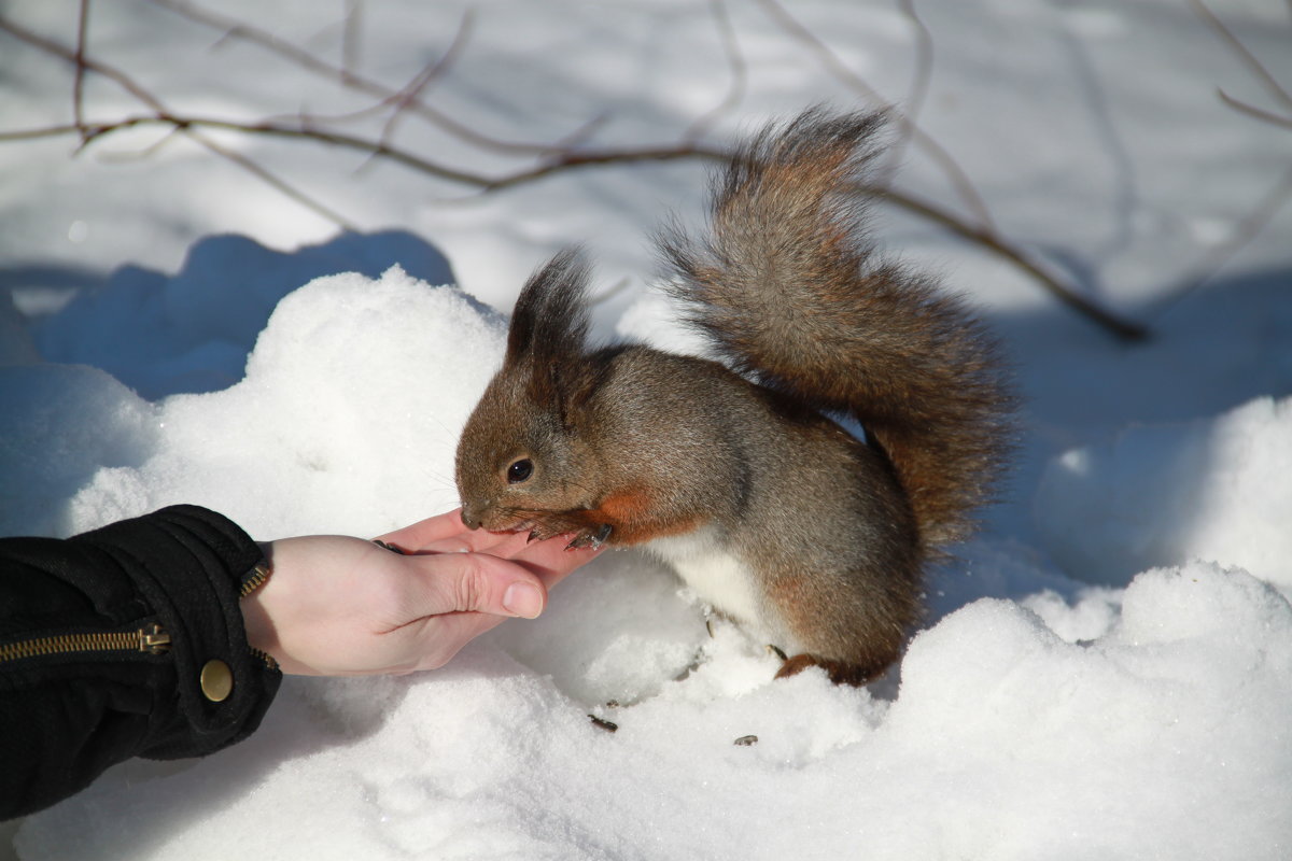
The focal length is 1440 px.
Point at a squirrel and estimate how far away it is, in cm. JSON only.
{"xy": [758, 411], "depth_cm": 67.4}
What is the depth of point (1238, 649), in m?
0.558
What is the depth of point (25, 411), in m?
0.650
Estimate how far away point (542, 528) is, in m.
0.637
